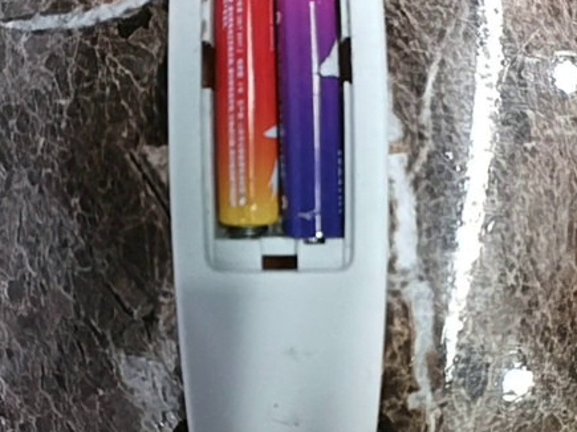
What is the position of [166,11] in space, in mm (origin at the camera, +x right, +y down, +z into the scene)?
(-26, -44, 89)

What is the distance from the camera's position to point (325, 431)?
76mm

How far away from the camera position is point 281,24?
0.226ft

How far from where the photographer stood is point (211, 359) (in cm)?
7.5

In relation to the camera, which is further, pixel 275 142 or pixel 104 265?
pixel 104 265

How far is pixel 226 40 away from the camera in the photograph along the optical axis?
0.227ft

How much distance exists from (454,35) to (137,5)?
0.226 ft

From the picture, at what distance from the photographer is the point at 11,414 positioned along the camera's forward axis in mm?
107

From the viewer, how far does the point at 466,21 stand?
84mm

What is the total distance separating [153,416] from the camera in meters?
0.102

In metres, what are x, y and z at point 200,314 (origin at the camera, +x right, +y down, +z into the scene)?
(-0.015, 0.017, 0.074)

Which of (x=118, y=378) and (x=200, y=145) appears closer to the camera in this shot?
(x=200, y=145)

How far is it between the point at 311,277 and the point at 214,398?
2.8cm

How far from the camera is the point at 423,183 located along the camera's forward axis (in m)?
0.089

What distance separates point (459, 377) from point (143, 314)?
0.073m

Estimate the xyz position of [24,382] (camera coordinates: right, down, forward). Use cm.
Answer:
(-7.2, 4.7, 10.5)

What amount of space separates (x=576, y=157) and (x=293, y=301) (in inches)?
2.70

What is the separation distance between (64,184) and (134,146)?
0.020 meters

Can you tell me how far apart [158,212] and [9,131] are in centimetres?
4.5

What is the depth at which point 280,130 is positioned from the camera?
2.86 inches
